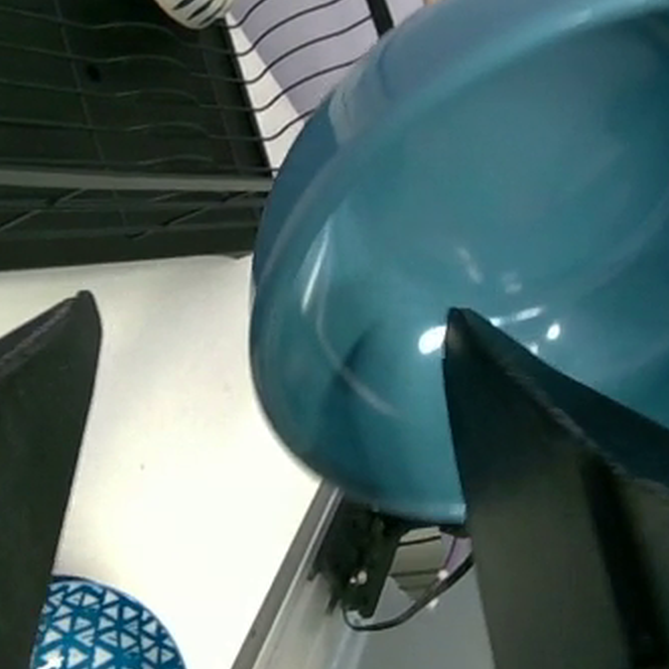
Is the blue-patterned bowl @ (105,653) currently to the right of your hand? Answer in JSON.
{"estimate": false}
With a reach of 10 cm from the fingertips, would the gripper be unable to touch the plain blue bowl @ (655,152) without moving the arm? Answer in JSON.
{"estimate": false}
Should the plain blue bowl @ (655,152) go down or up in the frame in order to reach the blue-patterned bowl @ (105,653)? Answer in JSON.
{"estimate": "down"}
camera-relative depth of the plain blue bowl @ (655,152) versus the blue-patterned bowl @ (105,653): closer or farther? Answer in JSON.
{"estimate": "closer"}
